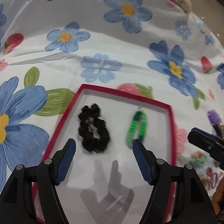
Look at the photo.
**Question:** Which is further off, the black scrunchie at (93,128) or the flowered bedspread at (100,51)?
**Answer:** the flowered bedspread

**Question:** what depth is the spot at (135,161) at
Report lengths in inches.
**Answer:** 6.6in

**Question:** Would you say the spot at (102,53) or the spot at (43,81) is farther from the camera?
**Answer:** the spot at (102,53)

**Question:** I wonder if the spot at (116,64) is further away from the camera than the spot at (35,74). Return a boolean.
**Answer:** true

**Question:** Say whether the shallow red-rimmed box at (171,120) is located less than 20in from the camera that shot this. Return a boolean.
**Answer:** true

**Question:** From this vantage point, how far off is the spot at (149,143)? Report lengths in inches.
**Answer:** 7.6in

